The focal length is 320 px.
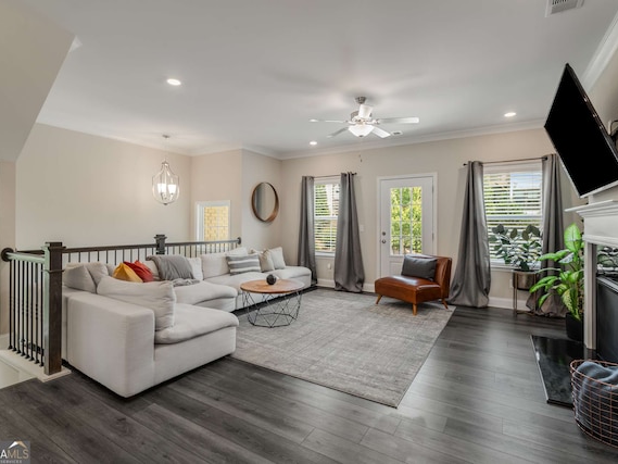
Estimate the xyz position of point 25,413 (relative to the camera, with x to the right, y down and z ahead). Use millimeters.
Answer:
(-1910, 1222, 2134)

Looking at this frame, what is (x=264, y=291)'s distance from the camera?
3.86 metres

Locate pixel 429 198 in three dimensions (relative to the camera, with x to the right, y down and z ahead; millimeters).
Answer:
(2062, -577, 5425)

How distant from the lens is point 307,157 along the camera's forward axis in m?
6.67

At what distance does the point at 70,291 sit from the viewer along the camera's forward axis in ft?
9.93

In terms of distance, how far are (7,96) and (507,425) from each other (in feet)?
14.4

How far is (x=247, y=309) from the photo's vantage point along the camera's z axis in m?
4.74

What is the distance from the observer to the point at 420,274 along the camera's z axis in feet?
16.2

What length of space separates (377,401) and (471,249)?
136 inches

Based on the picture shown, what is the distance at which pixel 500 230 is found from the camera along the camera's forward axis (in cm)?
466

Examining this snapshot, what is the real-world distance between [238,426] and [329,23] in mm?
2912

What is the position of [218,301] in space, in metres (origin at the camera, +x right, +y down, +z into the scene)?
(-1.17, 0.90, 4.13)

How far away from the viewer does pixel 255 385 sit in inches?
100

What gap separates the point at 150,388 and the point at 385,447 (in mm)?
1785

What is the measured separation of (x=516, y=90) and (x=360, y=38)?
2.17m

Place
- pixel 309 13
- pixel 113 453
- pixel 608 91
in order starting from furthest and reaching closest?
pixel 608 91 > pixel 309 13 > pixel 113 453

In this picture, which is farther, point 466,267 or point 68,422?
point 466,267

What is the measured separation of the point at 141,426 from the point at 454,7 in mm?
3503

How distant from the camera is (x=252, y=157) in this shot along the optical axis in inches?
249

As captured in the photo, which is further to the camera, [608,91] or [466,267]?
[466,267]

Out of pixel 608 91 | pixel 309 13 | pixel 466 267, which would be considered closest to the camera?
pixel 309 13

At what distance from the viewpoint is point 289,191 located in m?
6.92
